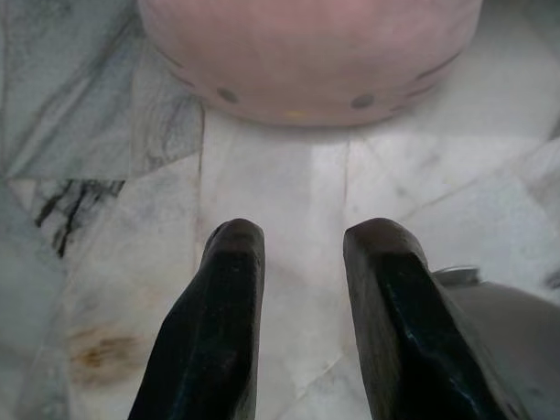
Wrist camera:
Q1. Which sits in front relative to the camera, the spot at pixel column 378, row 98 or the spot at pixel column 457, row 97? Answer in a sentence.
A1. The spot at pixel column 378, row 98 sits closer.

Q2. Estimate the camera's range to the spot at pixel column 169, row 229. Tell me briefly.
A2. Around 27.4 inches.

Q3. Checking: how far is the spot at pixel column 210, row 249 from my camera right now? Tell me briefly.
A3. Depth: 3.2 inches.

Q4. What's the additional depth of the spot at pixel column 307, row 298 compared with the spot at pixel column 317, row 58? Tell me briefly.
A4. Around 9.2 inches, I think.

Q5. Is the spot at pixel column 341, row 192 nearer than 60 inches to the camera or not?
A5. yes

